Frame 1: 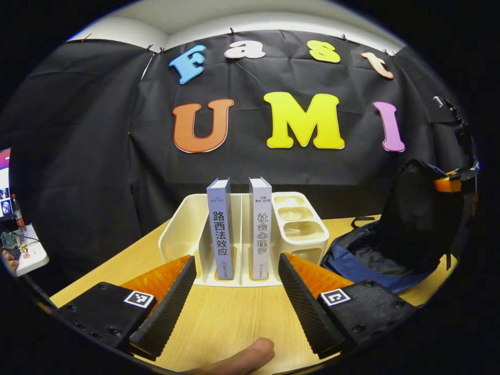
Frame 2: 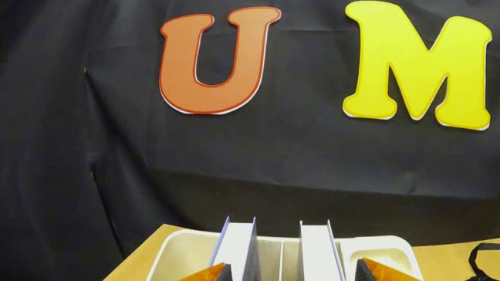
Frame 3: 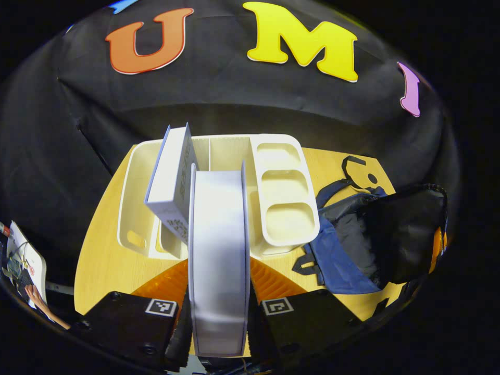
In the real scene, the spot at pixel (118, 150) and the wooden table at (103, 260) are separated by 574 millimetres, point to point.
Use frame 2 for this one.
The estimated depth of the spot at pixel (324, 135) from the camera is 478 millimetres.
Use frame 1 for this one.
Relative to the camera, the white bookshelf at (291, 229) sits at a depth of 331 millimetres.
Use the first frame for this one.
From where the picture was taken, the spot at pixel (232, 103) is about 662 millimetres away.
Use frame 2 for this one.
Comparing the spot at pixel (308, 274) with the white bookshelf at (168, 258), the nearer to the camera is the spot at pixel (308, 274).
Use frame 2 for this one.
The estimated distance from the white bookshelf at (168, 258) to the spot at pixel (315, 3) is 611 millimetres.
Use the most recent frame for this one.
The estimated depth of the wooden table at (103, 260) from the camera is 257 millimetres.
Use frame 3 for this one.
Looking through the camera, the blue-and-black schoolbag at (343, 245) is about 365 millimetres away.
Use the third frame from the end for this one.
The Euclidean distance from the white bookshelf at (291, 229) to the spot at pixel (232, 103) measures 655 millimetres.
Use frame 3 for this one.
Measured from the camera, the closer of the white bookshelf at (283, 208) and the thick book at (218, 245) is the thick book.
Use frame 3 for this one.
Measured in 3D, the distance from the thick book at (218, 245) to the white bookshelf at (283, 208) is 194 millimetres.
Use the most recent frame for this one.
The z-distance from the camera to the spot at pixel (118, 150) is 566 millimetres.
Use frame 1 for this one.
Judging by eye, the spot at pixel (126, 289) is 59 millimetres from the camera.
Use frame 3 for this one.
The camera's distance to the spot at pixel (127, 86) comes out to 328 millimetres.
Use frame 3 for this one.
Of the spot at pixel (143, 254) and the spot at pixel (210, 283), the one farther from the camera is the spot at pixel (143, 254).
